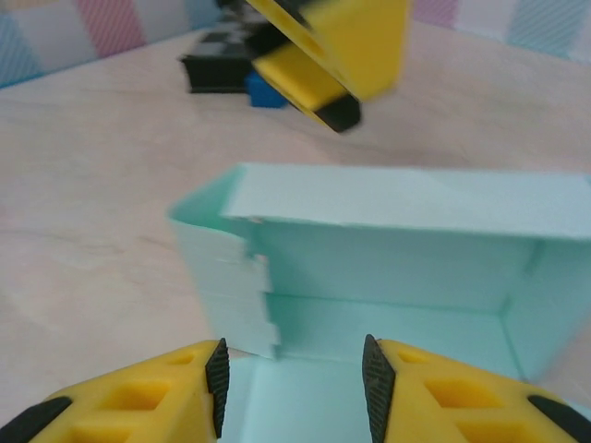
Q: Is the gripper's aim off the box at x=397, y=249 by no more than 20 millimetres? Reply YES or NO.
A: NO
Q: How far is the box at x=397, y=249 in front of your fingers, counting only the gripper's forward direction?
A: about 97 millimetres
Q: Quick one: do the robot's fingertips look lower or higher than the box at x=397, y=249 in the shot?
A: lower
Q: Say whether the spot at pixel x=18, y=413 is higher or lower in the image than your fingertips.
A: lower
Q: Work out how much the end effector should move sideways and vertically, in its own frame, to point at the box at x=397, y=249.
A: 54 millimetres to the right; 24 millimetres down
